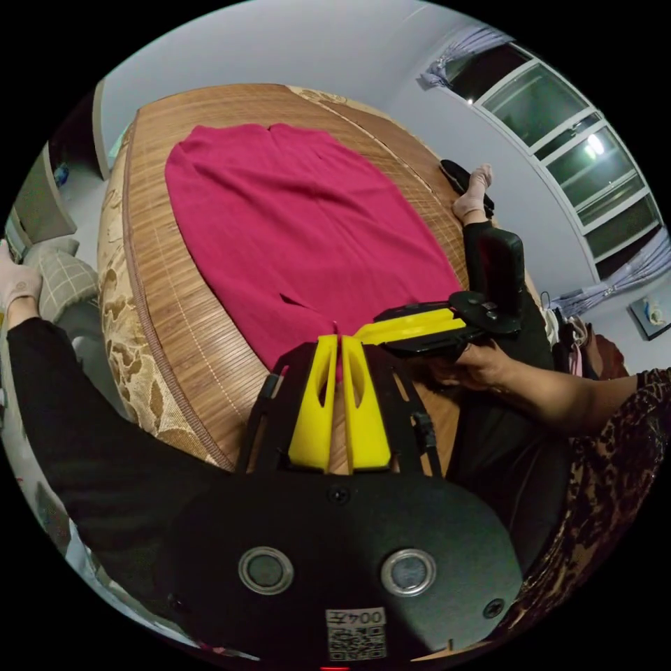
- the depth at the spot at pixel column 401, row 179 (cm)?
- Roughly 54.5 cm.
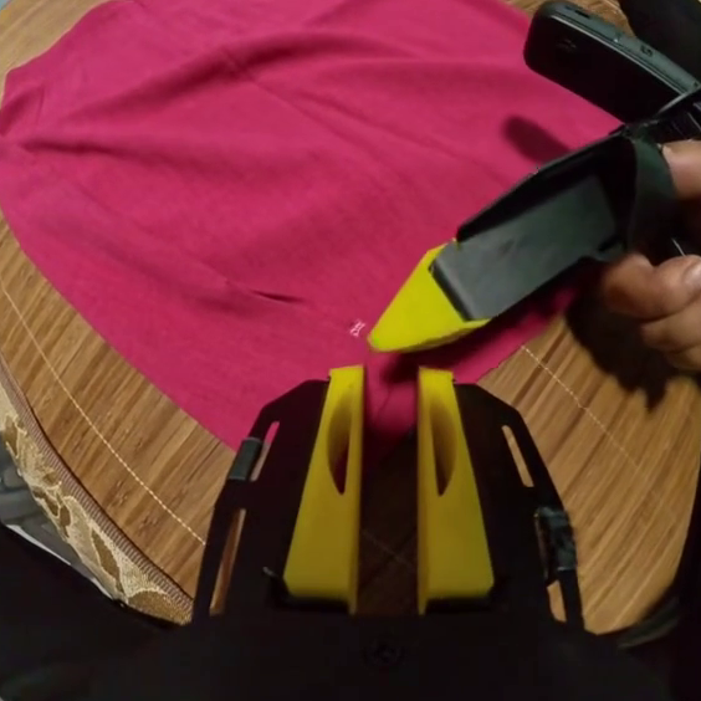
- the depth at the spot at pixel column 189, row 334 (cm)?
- Roughly 22.9 cm.
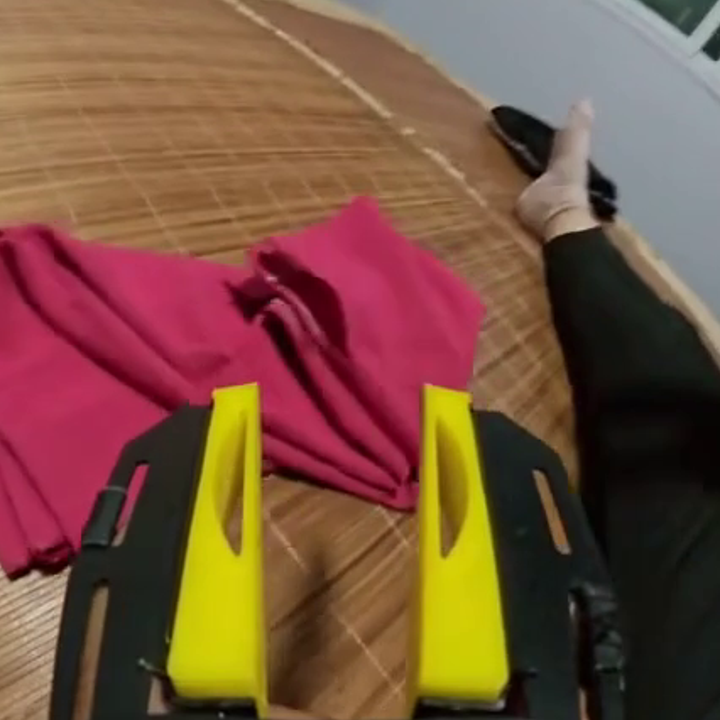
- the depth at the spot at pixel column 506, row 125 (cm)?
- Roughly 132.1 cm.
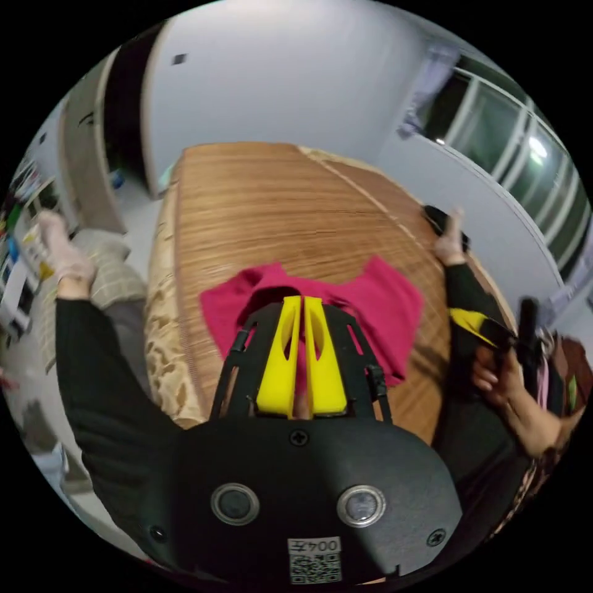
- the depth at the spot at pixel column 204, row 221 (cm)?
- Roughly 43.6 cm.
